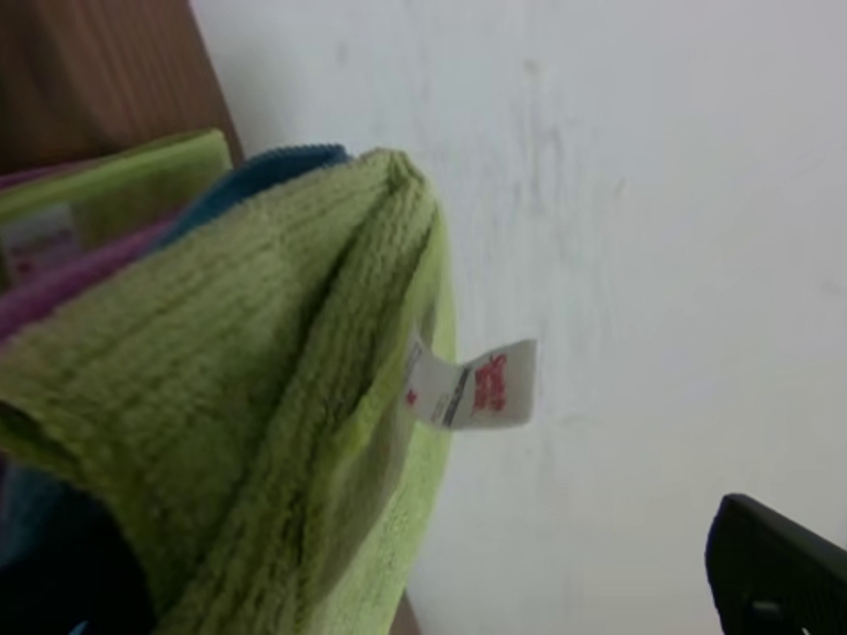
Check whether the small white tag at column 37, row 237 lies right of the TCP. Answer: No.
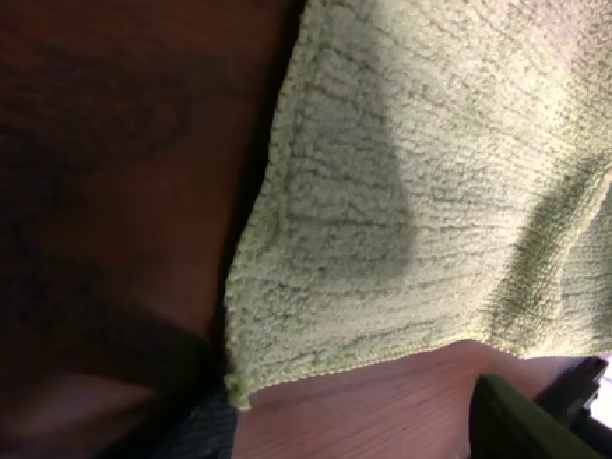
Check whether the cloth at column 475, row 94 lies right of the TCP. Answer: Yes.
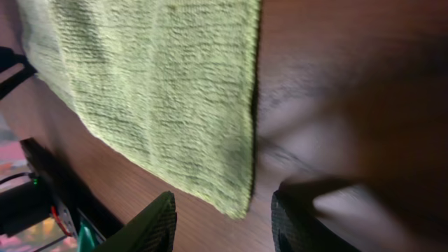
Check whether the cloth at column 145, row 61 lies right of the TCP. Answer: No.
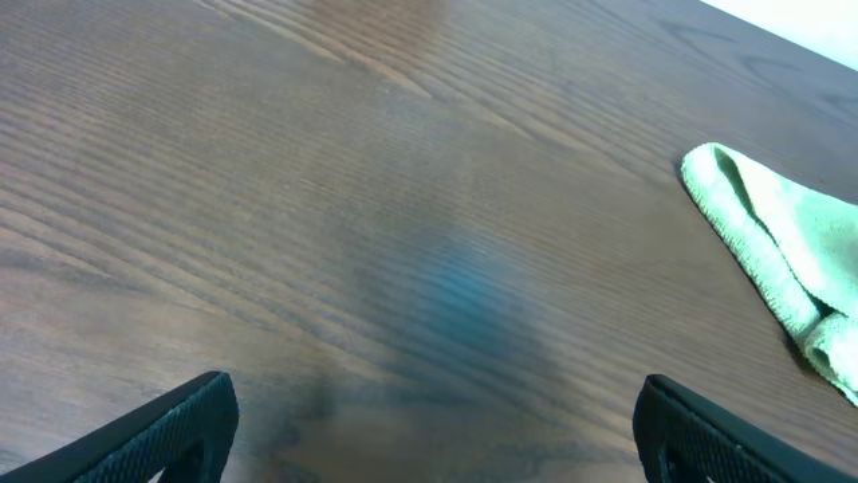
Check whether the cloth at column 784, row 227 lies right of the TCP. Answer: Yes.
